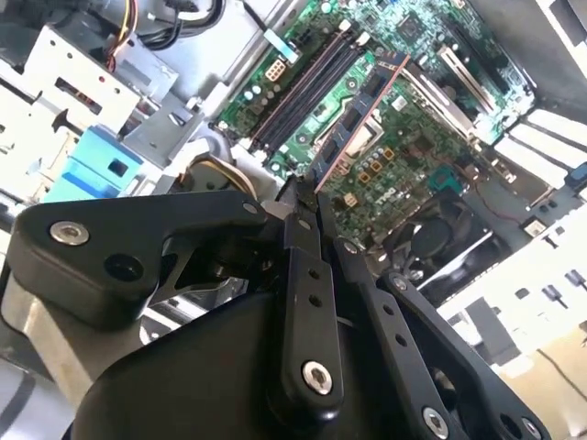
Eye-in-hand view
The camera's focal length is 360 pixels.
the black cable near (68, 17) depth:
26.7 centimetres.
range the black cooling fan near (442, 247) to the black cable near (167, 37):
31.9 centimetres.
